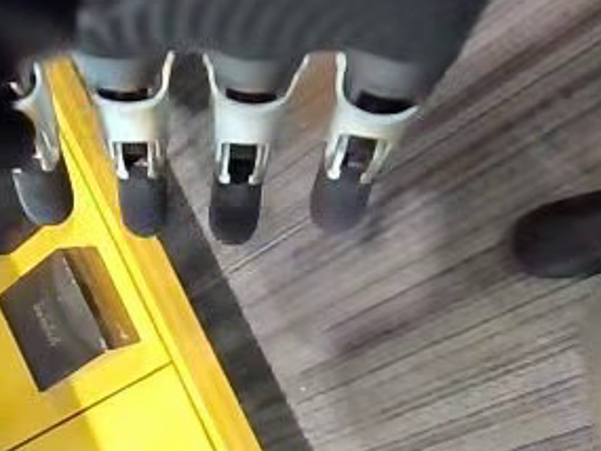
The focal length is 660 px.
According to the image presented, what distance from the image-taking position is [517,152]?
67.9 cm

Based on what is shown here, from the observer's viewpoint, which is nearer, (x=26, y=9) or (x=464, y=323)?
(x=26, y=9)

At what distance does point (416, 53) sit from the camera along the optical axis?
4.01 inches

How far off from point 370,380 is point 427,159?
234 mm

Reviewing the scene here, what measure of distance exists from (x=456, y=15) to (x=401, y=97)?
0.04m

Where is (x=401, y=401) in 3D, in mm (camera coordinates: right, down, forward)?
(106, 188, 731)

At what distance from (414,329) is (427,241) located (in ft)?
0.30

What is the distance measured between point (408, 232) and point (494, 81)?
0.15m

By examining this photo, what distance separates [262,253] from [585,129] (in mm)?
321

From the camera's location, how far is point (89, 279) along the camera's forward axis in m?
0.57

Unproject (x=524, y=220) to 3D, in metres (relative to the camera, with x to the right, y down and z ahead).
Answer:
(0.195, 0.001, 0.675)

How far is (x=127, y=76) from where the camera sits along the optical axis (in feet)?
0.38

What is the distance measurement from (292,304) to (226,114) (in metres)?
0.62

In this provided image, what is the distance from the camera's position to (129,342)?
0.57 m

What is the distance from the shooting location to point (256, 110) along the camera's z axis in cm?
15.8

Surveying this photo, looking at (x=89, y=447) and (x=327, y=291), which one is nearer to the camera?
(x=89, y=447)

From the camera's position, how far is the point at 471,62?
691mm

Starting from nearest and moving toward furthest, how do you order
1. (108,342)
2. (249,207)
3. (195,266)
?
(249,207), (108,342), (195,266)

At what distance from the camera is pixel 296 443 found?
0.78 meters

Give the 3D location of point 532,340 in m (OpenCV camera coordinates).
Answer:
(0.211, 0.111, 0.679)

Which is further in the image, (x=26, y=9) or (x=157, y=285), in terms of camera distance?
(x=157, y=285)

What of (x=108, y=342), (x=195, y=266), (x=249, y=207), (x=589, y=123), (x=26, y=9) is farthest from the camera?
(x=195, y=266)

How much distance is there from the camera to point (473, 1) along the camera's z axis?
0.316ft
